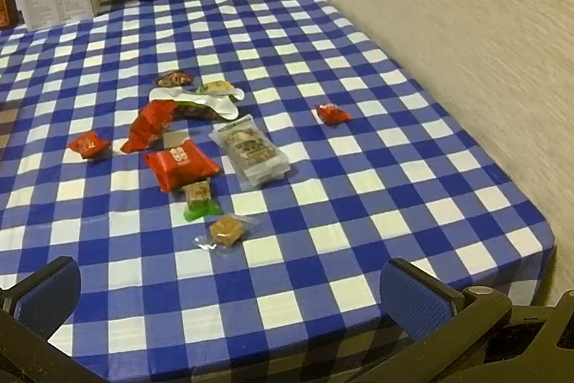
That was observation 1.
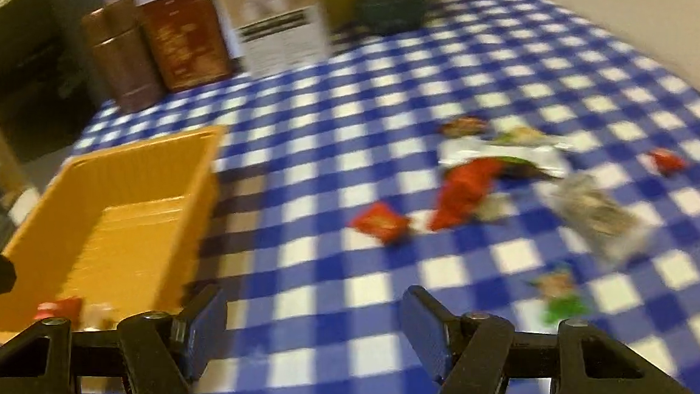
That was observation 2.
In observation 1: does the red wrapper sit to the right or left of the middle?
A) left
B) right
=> A) left
